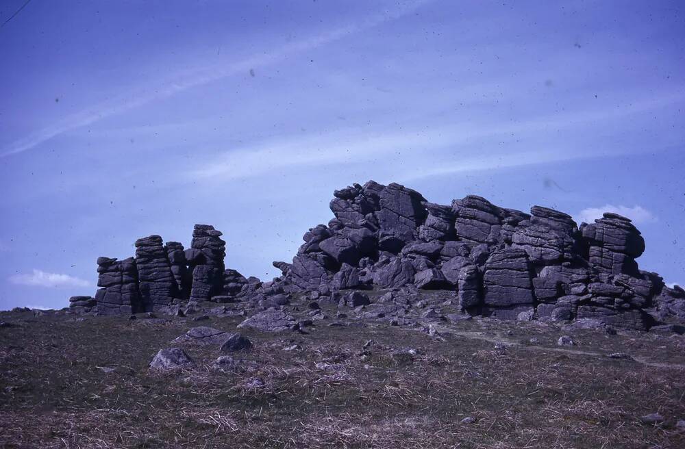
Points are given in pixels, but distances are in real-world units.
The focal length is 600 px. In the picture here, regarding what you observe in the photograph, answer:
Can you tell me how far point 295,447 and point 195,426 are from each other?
220cm

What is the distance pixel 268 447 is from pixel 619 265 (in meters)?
44.5

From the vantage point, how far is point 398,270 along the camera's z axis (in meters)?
51.3

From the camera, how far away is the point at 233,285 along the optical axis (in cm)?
5628

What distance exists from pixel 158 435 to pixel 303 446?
2705 mm

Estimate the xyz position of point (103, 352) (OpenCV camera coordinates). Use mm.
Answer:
(-7531, 4030, 18859)

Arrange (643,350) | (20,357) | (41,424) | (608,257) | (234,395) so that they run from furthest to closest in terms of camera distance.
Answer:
(608,257) → (643,350) → (20,357) → (234,395) → (41,424)

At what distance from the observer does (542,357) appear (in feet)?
63.1

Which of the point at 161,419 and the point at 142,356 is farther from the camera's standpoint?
the point at 142,356

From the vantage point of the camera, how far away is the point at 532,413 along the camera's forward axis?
12.7 meters

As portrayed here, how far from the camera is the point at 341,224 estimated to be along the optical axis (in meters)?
65.1

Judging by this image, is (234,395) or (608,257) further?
(608,257)

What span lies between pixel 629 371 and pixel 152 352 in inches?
567

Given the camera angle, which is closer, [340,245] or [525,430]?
[525,430]

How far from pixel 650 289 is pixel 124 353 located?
30.5m

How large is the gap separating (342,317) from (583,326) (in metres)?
12.9

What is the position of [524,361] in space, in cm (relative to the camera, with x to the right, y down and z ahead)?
(562, 423, 1848)

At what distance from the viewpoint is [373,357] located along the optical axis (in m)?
18.1

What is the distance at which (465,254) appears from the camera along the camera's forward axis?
54562 millimetres

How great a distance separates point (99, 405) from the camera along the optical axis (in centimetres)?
1279

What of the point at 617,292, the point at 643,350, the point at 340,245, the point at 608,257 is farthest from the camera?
the point at 340,245

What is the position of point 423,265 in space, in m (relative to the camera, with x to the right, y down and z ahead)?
(7.09, 3.62, 52.22)

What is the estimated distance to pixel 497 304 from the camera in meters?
38.6
